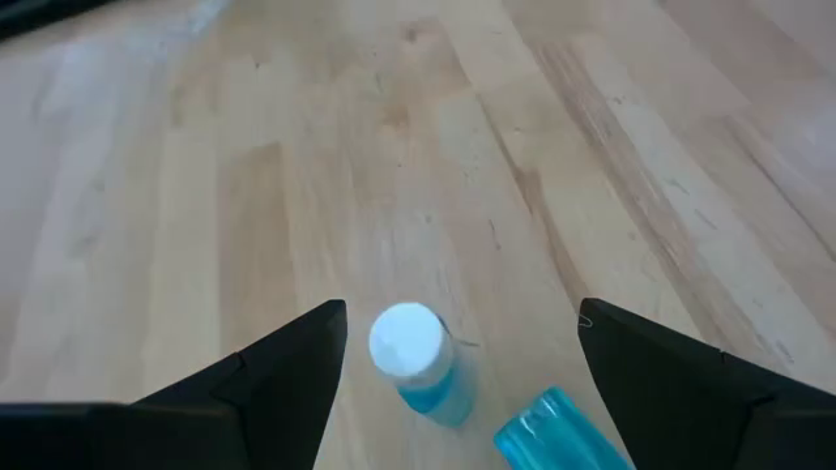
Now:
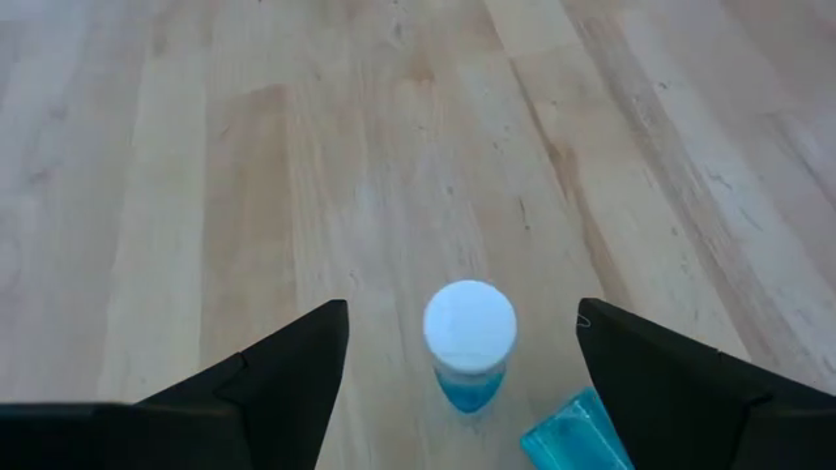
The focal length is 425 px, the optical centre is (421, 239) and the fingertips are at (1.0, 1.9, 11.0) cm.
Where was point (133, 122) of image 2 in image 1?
[158, 186]
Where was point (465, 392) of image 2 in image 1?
[419, 394]
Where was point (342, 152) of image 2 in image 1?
[333, 195]
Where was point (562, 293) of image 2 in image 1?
[531, 302]
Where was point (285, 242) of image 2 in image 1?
[288, 279]
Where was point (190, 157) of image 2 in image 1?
[205, 212]
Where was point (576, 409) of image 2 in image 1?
[543, 406]
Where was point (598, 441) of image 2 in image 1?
[567, 437]
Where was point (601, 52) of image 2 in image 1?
[558, 76]
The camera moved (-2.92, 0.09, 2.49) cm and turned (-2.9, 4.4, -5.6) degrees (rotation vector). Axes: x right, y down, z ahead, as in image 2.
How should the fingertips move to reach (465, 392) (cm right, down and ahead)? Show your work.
In image 1: (419, 394)
Lens distortion: small
With the camera's turn undone = (419, 394) rotated by (2.9, -4.4, 5.6) degrees = (373, 368)
Shift in x = 373 − 465 = -92 px
Pixels from centre = 373 − 421 = -48 px
Depth = (focal length × move right − pixels from centre × move ahead) / shift = (425 × (-2.92) − (-48) × 2.49) / (-92) = (-1241 − (-119.52)) / (-92) = -1121.48 / (-92) = 12.2 cm
Right of the camera = (x − centre x) × depth / focal length = (465 − 421) × 12.2 / 425 = 1.3 cm
Down from the camera = (y − centre y) × depth / focal length = (392 − 239) × 12.2 / 425 = 4.4 cm
From the fingertips = (right, down, depth) − fingertips = (1.3, 4.4, 12.2) − (1.0, 1.9, 11.0) = (0.3, 2.5, 1.2) cm
Between the fingers? no
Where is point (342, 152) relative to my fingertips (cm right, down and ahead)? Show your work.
In image 1: (333, 195)
Lens distortion: small
With the camera's turn undone = (333, 195) rotated by (2.9, -4.4, 5.6) degrees = (304, 162)
Shift in x = 304 − 342 = -38 px
Pixels from centre = 304 − 421 = -117 px
Depth = (focal length × move right − pixels from centre × move ahead) / shift = (425 × (-2.92) − (-117) × 2.49) / (-38) = (-1241 − (-291.33)) / (-38) = -949.67 / (-38) = 25.0 cm
Right of the camera = (x − centre x) × depth / focal length = (342 − 421) × 25.0 / 425 = -4.6 cm
Down from the camera = (y − centre y) × depth / focal length = (152 − 239) × 25.0 / 425 = -5.1 cm
From the fingertips = (right, down, depth) − fingertips = (-4.6, -5.1, 25.0) − (1.0, 1.9, 11.0) = (-5.6, -7.0, 14.0) cm
Between the fingers? no
